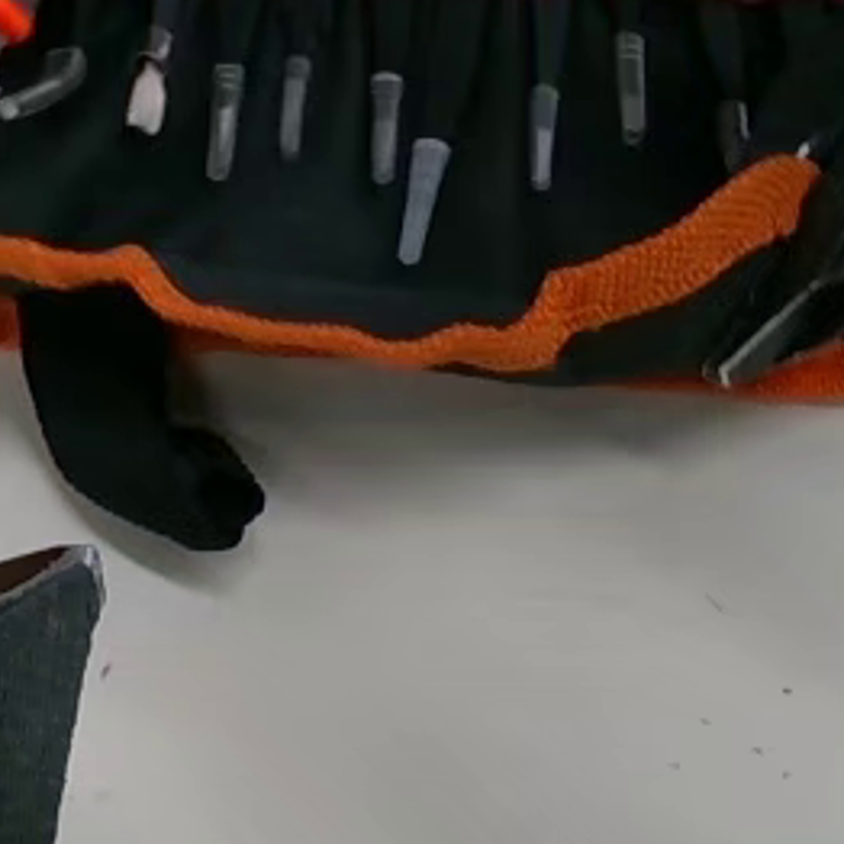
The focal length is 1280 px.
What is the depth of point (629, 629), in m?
0.181
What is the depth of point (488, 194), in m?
0.218
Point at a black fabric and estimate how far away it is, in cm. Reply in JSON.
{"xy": [95, 349], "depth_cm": 19.0}
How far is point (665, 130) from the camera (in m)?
0.228
